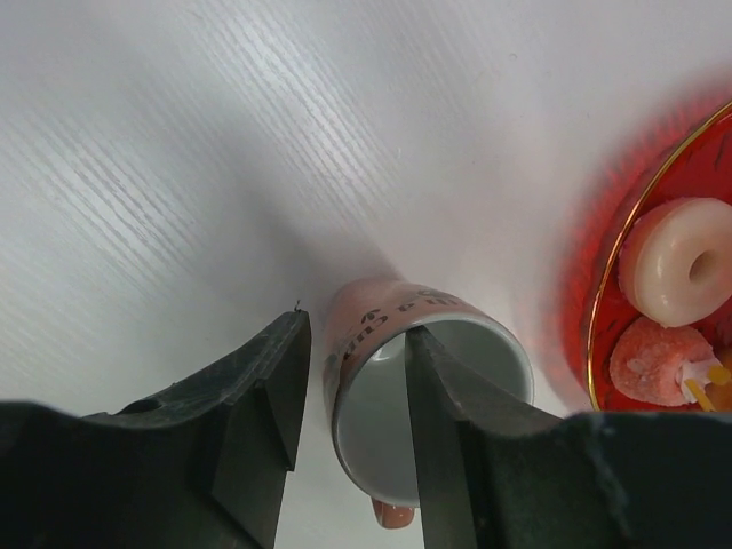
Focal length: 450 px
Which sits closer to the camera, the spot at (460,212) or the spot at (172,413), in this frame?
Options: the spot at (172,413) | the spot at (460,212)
the spot at (172,413)
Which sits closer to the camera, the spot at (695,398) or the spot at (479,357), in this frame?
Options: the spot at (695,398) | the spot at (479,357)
the spot at (479,357)
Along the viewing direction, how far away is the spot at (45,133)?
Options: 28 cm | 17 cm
17 cm
